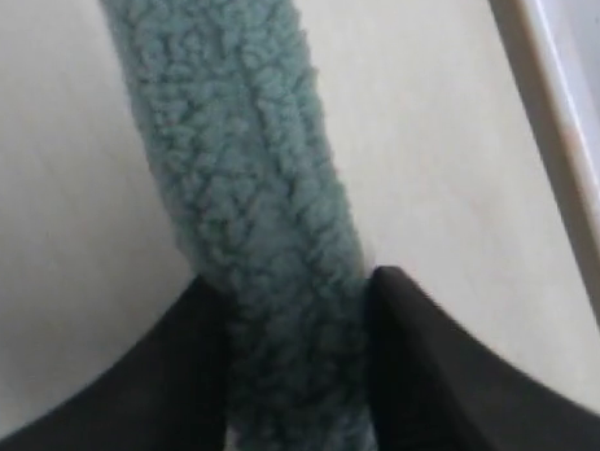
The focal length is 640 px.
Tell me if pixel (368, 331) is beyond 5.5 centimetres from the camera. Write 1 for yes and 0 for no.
1
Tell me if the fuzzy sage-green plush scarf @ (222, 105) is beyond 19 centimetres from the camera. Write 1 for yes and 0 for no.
0
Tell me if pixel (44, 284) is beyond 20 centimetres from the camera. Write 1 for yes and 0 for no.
0
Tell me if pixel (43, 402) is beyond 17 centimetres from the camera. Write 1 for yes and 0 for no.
0
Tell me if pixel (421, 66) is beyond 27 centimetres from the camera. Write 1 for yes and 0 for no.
0
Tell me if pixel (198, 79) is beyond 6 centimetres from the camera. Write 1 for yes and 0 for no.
1
